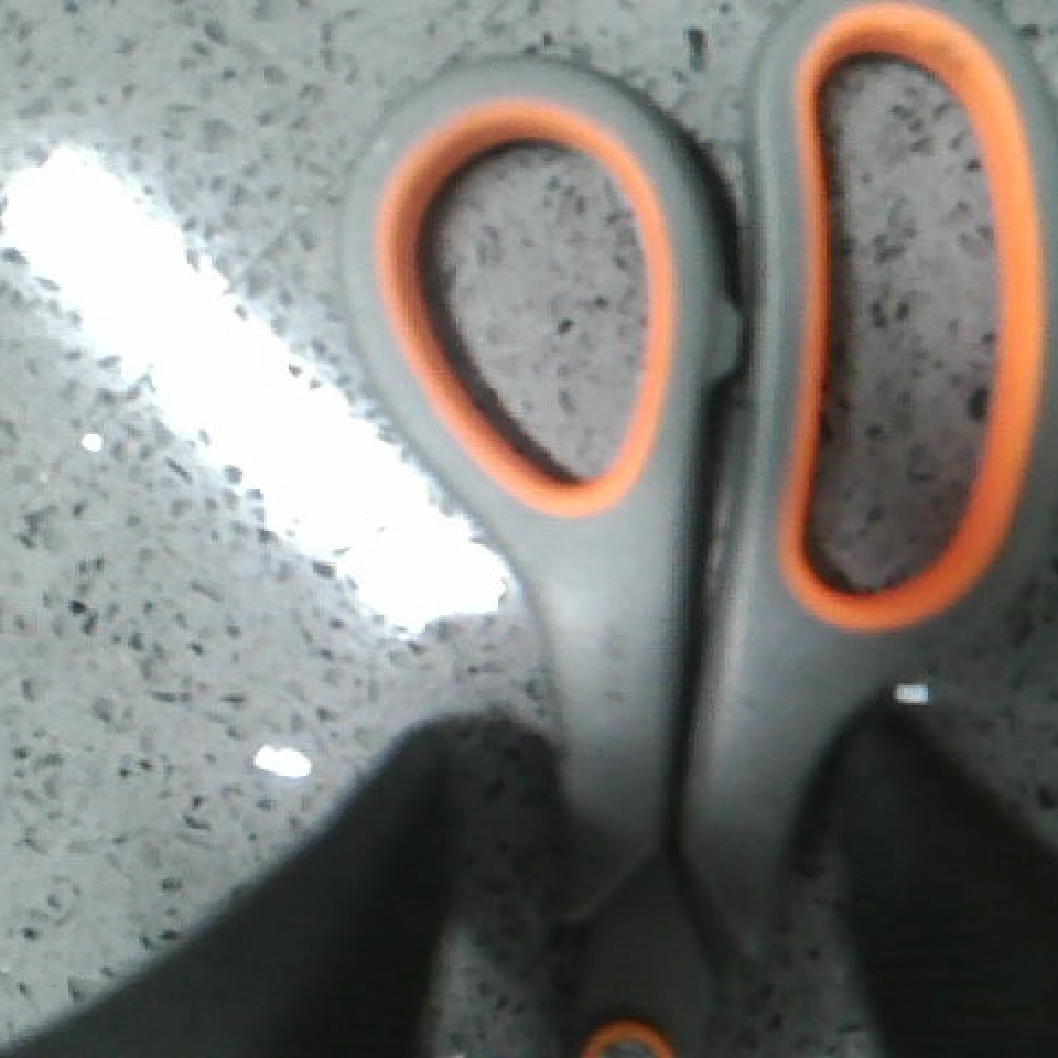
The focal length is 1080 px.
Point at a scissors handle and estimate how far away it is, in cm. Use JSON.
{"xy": [803, 649], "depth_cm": 11.6}
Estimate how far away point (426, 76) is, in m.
0.122
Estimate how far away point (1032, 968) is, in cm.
7.0
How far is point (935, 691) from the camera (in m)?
0.127
